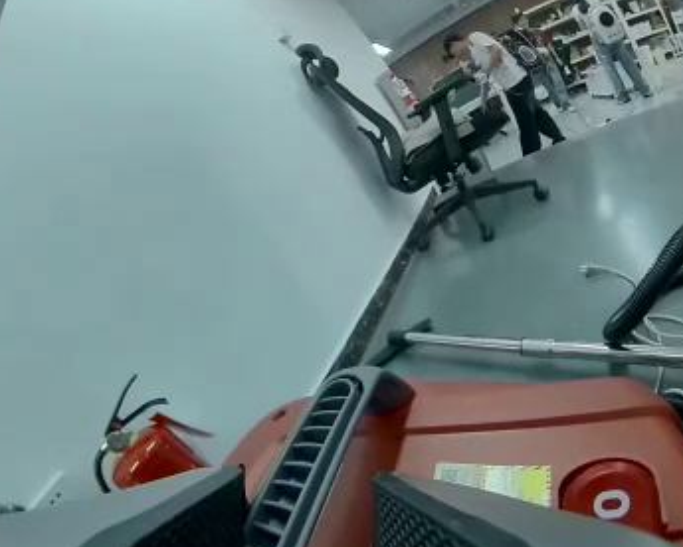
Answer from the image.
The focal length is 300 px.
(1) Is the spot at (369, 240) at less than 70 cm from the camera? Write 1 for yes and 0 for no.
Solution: 0
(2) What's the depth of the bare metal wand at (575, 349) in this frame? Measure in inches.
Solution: 19.3 in
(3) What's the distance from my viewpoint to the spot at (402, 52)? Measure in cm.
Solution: 541.4 cm
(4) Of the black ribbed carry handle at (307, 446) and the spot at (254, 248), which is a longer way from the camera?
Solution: the spot at (254, 248)
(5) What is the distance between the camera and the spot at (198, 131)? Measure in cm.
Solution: 78.5 cm
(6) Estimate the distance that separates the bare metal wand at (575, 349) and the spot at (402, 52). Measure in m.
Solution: 6.740 m
